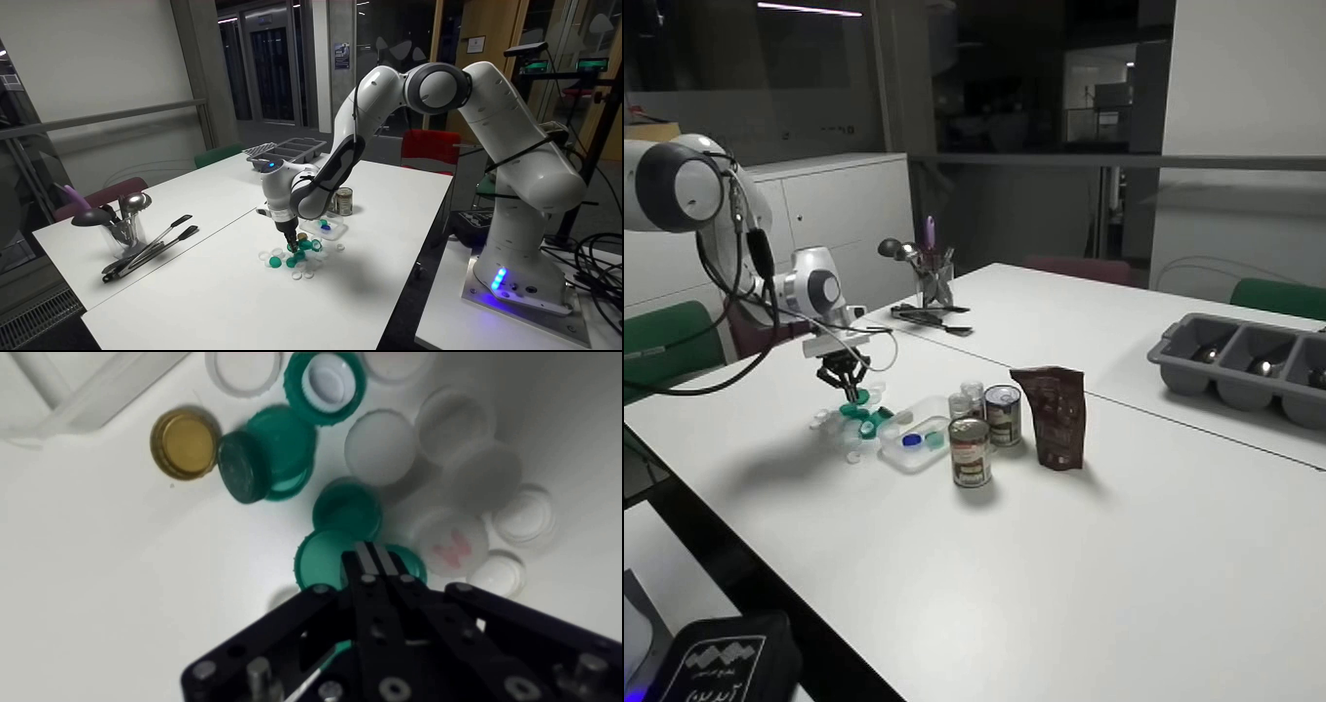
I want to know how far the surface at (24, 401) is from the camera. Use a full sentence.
The range from the camera to the surface at (24, 401) is 20.8 cm.
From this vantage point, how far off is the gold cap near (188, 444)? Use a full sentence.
The range from the camera to the gold cap near (188, 444) is 20.0 cm.
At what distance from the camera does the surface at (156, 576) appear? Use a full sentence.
The distance between the camera and the surface at (156, 576) comes out to 22.8 cm.
